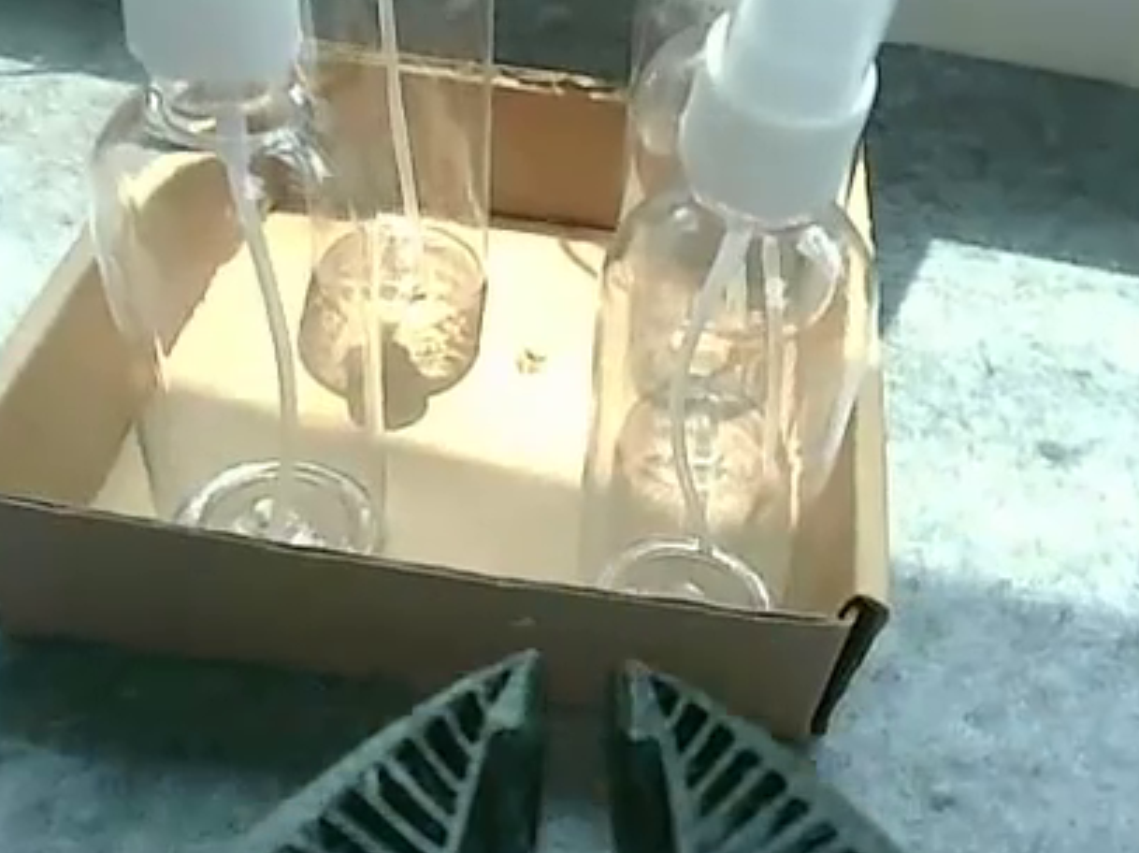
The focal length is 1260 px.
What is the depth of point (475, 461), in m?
0.27
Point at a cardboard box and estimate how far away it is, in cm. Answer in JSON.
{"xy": [60, 545], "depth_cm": 20.1}
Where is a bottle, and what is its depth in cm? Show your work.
Location: (733, 332)
Opposite edges: (639, 210), (862, 238)
Size in the image = sqrt((862 - 639)**2 + (238 - 210)**2) = 225 px
Physical size ~ 3.2 cm
Distance from the camera = focal length * physical size / size in the image = 1260 * 3.2 / 225 = 17.9 cm
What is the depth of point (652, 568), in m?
0.21
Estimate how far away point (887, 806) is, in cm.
22.0
